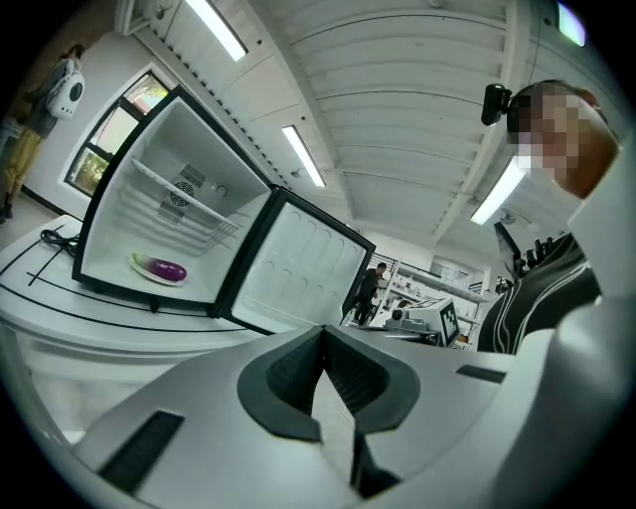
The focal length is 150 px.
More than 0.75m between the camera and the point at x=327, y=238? No.
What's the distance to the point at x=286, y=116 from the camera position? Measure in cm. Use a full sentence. From where the picture was taken, the point at x=286, y=116 is about 179cm away.
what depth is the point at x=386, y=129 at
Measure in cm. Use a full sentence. Relative to the camera, the point at x=386, y=129 sits at a depth of 146cm.
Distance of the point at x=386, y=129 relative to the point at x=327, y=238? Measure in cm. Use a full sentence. Measured in 3D, the distance from the point at x=327, y=238 to the point at x=386, y=129 is 190cm.
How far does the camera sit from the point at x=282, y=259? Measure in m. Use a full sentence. Seen from the camera, the point at x=282, y=259 lies at a depth of 0.47m.
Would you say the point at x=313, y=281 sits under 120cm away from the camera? Yes.
